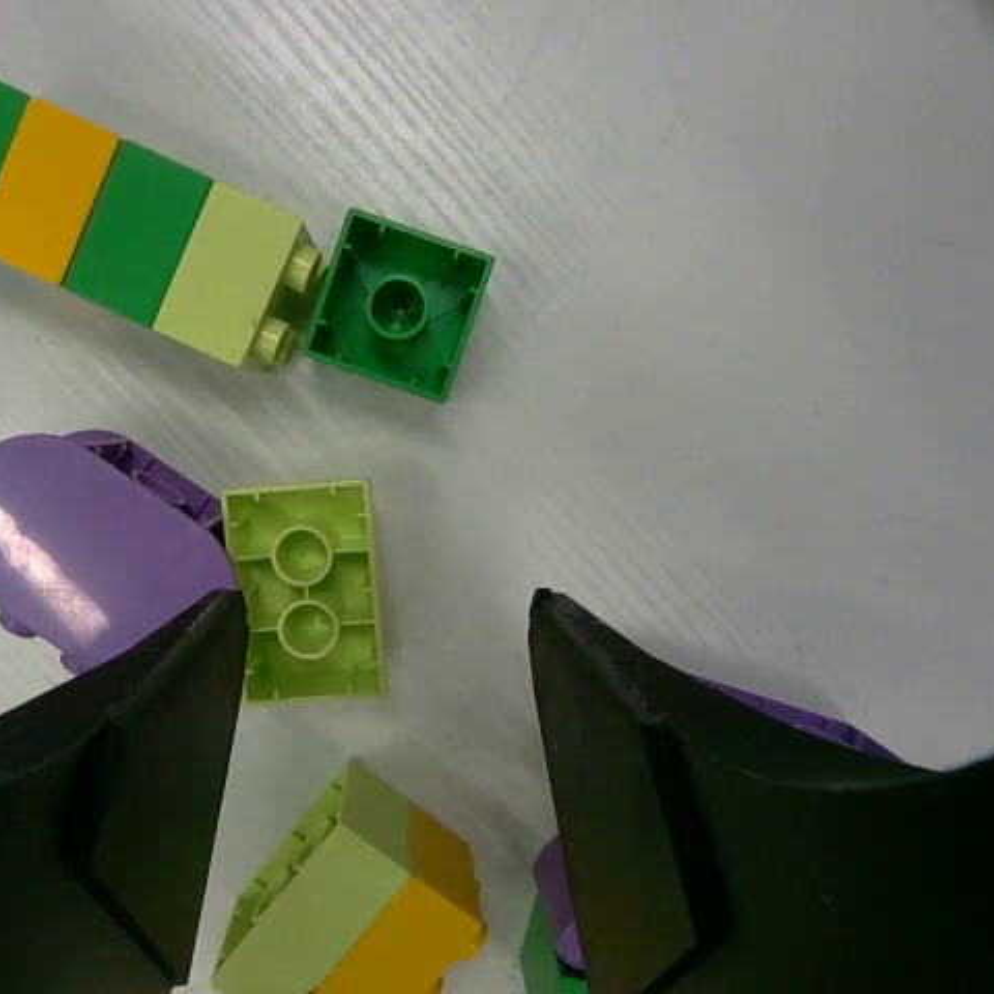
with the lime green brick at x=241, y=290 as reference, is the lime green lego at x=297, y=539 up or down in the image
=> down
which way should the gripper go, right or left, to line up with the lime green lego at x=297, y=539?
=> left
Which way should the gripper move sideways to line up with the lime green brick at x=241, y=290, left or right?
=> left
